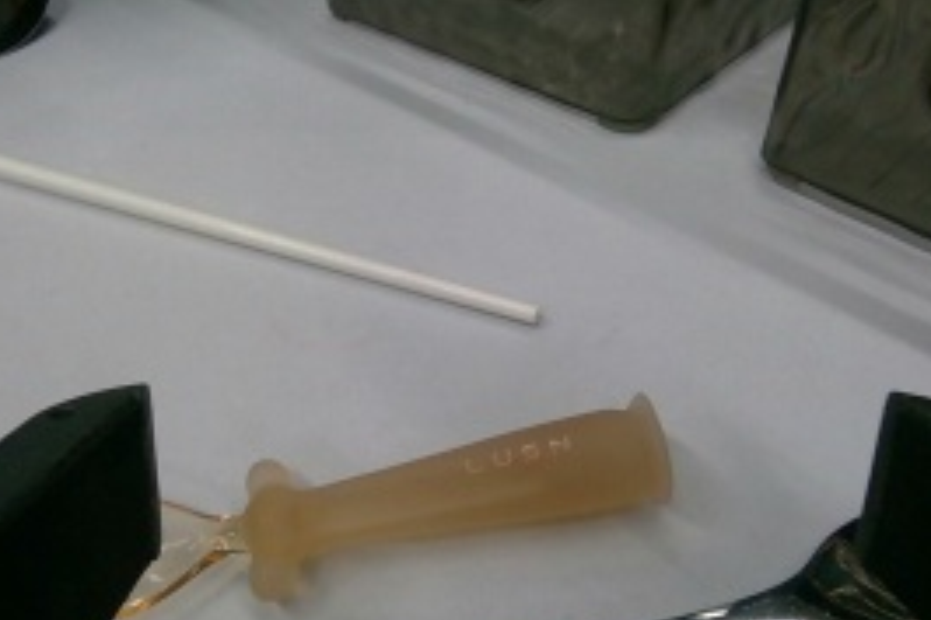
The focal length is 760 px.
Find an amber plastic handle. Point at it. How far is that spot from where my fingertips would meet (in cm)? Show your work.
Where the fingertips would meet: pixel (490, 401), depth ≈ 11.2 cm
Amber plastic handle: pixel (460, 492), depth ≈ 13.8 cm
Forward = object depth - fingertip depth = 13.8 - 11.2 = 2.6 cm
Right of the fingertips ≈ -0.3 cm
Down from the fingertips ≈ 1.8 cm
Total distance = sqrt(forward^2 + right^2 + down^2) = sqrt(2.6^2 + (-0.3)^2 + 1.8^2) = 3.2 cm
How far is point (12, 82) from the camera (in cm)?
29.5
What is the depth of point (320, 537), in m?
0.14
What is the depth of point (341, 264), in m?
0.20
